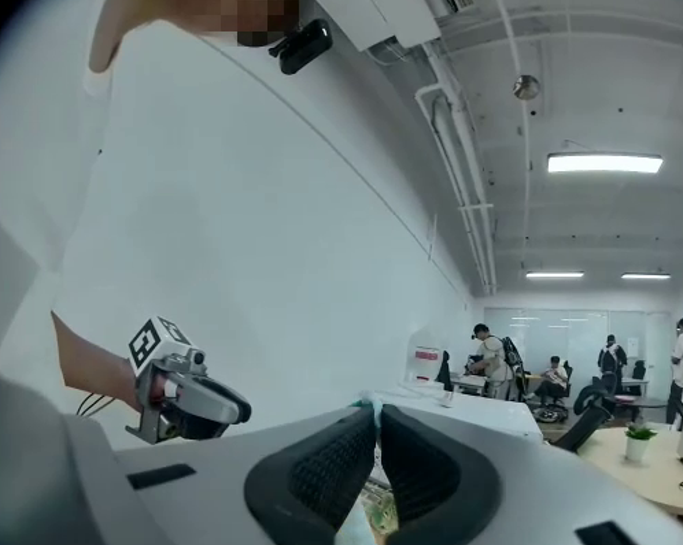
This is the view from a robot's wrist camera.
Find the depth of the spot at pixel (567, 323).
2.86 m

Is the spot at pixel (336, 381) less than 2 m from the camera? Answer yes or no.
yes

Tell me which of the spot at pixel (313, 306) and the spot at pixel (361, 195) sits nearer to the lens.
the spot at pixel (313, 306)

